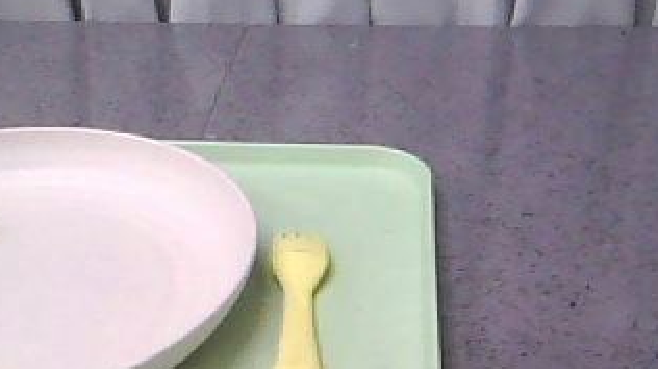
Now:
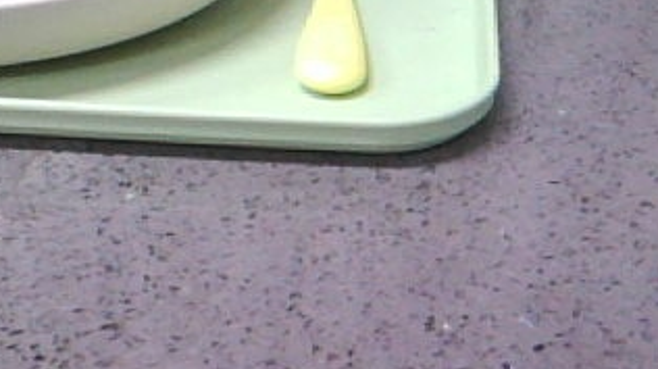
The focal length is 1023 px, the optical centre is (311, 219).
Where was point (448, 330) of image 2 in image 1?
out of view
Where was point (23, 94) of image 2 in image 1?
out of view
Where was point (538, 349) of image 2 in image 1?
out of view
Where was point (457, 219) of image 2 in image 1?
out of view
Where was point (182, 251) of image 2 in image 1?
out of view
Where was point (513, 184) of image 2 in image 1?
out of view
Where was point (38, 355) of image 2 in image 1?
out of view
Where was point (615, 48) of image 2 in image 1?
out of view
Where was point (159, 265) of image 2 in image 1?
out of view
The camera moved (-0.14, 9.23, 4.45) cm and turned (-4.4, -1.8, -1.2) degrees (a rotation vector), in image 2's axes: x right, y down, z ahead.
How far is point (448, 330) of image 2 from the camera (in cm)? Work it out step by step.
Match in image 1: out of view, so can't triangulate
Depth by eye ≈ 22.3 cm
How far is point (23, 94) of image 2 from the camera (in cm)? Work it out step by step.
Match in image 1: out of view, so can't triangulate
Depth by eye ≈ 31.3 cm
